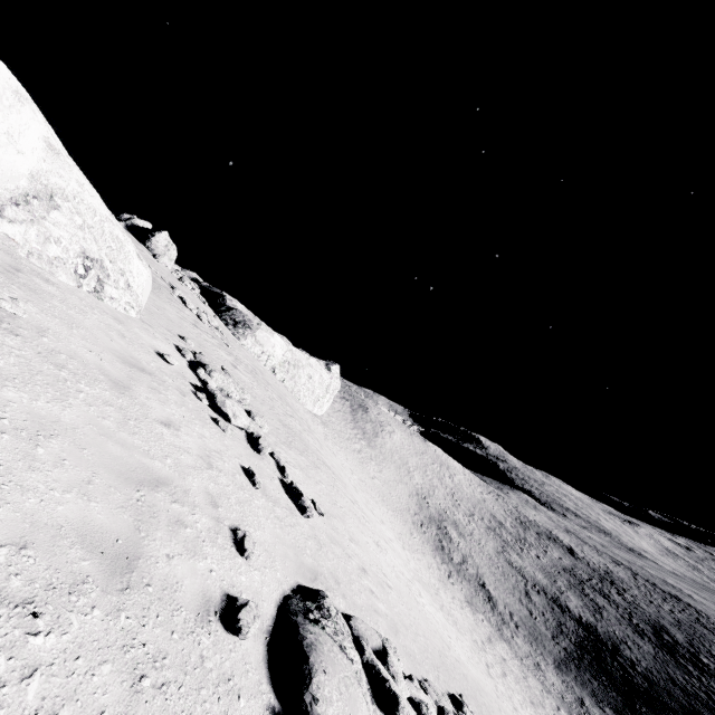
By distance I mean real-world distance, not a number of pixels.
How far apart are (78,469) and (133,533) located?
1.01m

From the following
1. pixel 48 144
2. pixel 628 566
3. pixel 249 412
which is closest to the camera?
pixel 48 144

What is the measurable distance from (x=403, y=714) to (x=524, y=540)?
233 ft

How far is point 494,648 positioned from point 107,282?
37.6 metres

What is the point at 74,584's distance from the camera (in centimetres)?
313

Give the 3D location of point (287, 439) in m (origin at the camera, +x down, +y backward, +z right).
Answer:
(3.95, -17.19, -3.36)

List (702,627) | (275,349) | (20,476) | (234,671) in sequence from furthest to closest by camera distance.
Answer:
(702,627) > (275,349) > (234,671) > (20,476)

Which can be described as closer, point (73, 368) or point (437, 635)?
point (73, 368)

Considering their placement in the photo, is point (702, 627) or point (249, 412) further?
point (702, 627)

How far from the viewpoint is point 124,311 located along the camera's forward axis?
436 inches

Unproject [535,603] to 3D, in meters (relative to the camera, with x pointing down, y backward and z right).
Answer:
(30.75, -44.62, 22.24)

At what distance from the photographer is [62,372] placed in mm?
5613

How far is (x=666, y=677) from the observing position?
39406 mm

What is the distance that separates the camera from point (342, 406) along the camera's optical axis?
218ft

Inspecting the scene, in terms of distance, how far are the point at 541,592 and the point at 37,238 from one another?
61.3 m

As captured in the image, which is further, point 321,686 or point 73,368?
point 73,368

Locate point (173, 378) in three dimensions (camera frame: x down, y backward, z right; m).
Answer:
(0.58, -10.09, -5.18)

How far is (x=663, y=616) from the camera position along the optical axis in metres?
56.1

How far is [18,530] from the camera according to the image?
3096mm

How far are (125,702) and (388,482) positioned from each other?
52.5 m

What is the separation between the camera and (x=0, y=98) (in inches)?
312

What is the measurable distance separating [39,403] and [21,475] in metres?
1.40

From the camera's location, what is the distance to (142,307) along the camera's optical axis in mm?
12758
